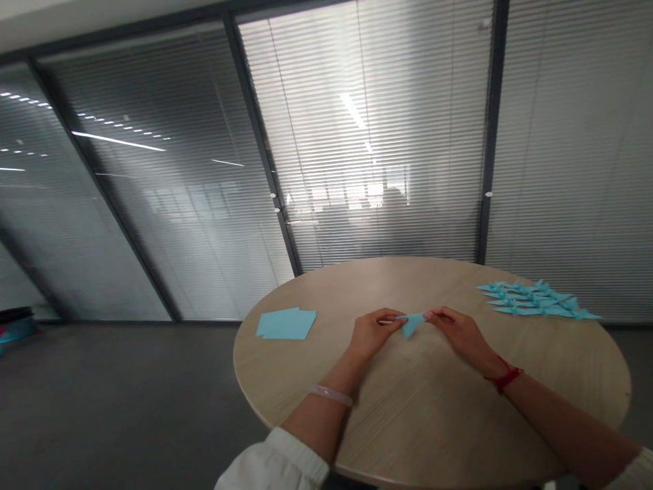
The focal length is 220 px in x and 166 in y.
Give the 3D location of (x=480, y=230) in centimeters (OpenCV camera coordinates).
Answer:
(82.4, -10.8, 105.8)

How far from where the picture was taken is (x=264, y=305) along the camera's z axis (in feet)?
2.263

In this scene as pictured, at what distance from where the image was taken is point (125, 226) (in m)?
1.732

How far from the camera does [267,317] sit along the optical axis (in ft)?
2.020

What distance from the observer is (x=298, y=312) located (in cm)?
61.5

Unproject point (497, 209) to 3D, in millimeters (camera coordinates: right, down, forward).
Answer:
(876, -245, 995)

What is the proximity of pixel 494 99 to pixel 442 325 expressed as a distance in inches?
47.26

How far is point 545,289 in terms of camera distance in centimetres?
51.0

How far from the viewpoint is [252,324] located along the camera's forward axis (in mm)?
586

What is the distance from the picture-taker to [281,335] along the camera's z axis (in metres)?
0.521

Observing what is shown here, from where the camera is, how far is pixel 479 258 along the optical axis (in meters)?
1.135

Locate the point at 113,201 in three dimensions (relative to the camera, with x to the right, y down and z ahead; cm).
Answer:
(-138.4, -38.7, 167.0)

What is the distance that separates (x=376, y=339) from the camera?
35.3 cm
